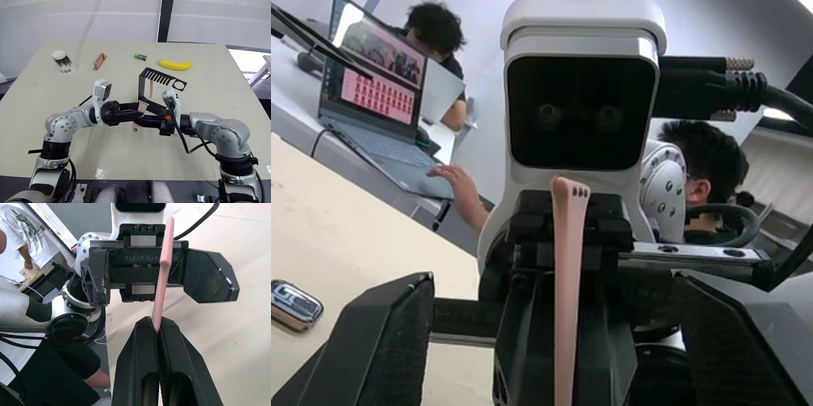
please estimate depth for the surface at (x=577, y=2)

Approx. 15.3 centimeters.

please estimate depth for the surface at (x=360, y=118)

Approx. 100.8 centimeters.

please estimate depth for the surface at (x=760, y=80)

Approx. 15.6 centimeters.

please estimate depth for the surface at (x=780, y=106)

Approx. 15.7 centimeters.

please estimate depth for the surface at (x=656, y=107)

Approx. 16.3 centimeters.

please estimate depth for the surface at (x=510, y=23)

Approx. 14.7 centimeters.

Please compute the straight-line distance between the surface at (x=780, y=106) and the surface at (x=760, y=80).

Approx. 1.0 centimeters.

